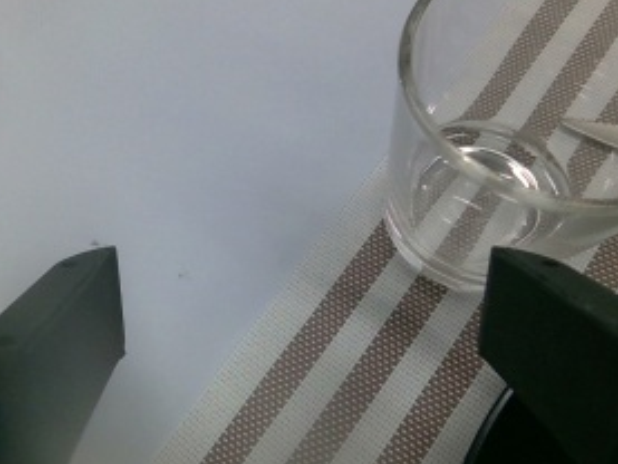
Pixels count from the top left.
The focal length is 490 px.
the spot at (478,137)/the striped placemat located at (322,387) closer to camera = the striped placemat located at (322,387)
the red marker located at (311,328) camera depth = red marker not visible
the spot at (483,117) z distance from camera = 8 inches
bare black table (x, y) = bare black table not visible
